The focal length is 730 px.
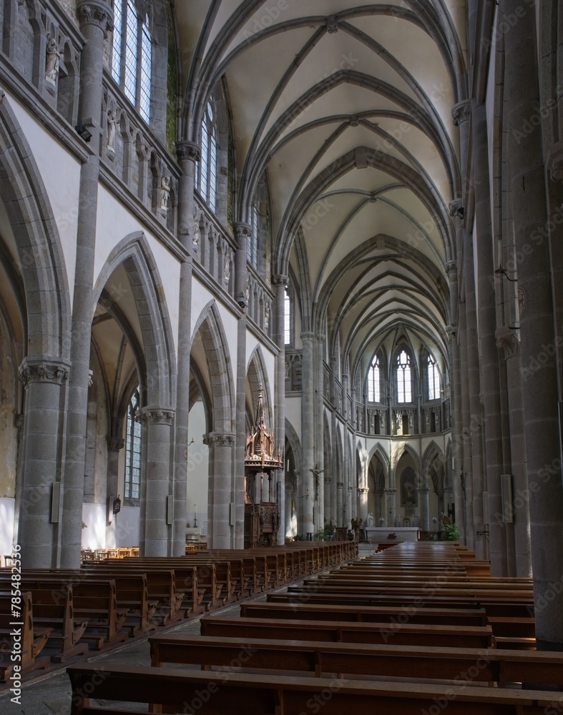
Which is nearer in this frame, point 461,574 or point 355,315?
point 461,574

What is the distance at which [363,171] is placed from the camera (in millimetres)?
30938

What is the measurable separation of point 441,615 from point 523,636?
3.18ft

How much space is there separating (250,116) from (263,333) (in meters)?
7.70

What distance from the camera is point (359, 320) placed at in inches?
1847

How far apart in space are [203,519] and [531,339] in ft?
105

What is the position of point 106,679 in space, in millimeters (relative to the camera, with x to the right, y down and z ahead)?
(-818, 1503, 3408)

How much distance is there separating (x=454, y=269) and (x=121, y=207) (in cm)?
1357

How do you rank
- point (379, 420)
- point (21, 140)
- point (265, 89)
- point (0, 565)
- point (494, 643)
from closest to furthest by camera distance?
point (494, 643) → point (21, 140) → point (0, 565) → point (265, 89) → point (379, 420)

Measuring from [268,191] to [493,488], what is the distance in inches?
786

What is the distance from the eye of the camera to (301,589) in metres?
7.25

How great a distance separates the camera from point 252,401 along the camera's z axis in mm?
28703

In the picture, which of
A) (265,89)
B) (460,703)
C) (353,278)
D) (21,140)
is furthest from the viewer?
(353,278)

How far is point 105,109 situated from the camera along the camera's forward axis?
1518 centimetres

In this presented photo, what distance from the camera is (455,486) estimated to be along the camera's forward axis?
31.7 m

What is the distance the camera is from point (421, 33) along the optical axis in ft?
69.7

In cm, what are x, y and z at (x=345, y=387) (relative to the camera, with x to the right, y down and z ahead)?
(424, 200, 4812)

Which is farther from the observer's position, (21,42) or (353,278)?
(353,278)

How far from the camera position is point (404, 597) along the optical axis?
6594 mm

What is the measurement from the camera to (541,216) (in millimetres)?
6418

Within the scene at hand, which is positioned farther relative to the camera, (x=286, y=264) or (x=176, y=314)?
(x=286, y=264)

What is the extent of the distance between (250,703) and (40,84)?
468 inches

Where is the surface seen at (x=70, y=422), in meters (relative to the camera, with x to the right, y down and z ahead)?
(-3.59, 1.11, 12.44)
